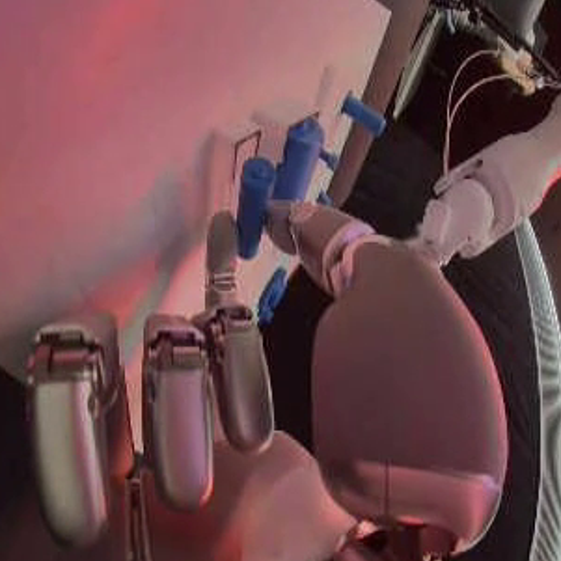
From where this photo was taken, how far away is the spot at (47, 278)?
2.3 inches
I want to know how far the spot at (157, 144) is from the camera.
3.1 inches
Need depth of the spot at (97, 241) from the camera.
2.9 inches
Find the depth of the spot at (373, 58).
9.3 inches
